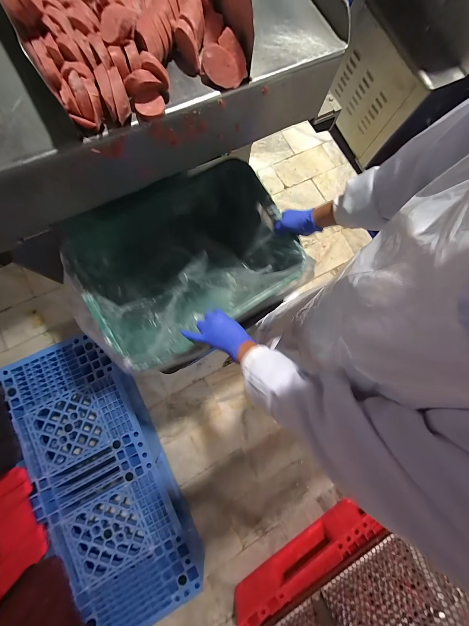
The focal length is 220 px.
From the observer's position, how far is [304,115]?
16.64 inches

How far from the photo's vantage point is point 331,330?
31.0cm

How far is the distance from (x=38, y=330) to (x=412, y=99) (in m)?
2.142

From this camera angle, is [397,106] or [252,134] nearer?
[252,134]

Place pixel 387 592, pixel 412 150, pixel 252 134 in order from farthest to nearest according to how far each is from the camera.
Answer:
1. pixel 387 592
2. pixel 252 134
3. pixel 412 150

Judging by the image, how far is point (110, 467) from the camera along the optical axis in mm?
927

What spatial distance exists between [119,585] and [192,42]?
60.53 inches

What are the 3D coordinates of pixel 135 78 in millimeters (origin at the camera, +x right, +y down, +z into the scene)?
(-123, -290, 272)

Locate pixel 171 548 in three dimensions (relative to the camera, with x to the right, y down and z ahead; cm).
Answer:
(-25.1, 94.2, 87.5)

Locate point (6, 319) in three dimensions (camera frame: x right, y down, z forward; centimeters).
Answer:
(-115.2, 3.3, 110.8)

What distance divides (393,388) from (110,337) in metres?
0.505

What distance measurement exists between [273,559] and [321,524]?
0.272m

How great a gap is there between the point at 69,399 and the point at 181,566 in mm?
819

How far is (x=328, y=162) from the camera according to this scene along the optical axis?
1465mm

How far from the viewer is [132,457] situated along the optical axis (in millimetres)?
954

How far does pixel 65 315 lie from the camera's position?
115.3 centimetres

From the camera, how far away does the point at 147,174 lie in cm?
36.8

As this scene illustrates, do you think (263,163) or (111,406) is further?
(263,163)

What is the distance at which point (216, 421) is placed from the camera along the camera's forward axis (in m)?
1.130

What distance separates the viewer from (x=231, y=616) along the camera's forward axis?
0.970 meters

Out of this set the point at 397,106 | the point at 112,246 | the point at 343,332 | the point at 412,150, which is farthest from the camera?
the point at 397,106

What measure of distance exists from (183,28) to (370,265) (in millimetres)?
390

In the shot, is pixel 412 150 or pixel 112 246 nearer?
pixel 412 150
